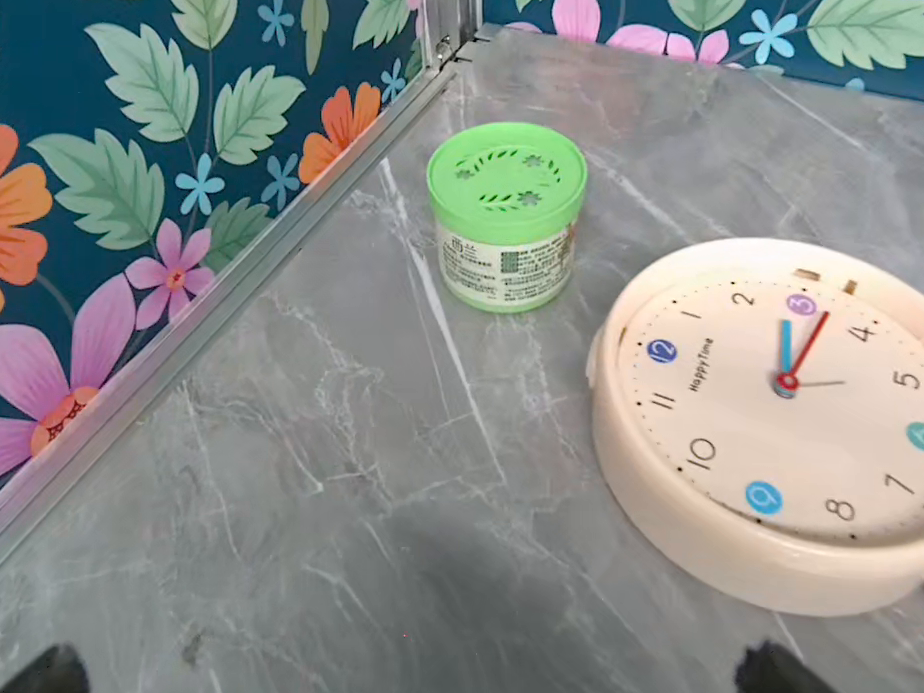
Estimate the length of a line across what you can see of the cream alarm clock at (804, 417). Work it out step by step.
Physical size ≈ 12.7 cm
Opposite edges: (798, 242), (811, 616)
Apparent size = √((811 − 798)² + (616 − 242)²) = 374 px
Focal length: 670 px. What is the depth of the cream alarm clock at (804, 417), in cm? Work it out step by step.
Distance = focal length × physical size / apparent size = 670 × 12.7 / 374 = 22.8 cm
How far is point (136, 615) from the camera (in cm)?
23.3
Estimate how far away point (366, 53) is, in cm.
46.6
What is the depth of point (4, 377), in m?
0.311
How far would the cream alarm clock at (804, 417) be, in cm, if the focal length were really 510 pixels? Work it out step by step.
Distance = focal length × physical size / apparent size = 510 × 12.7 / 374 = 17.3 cm
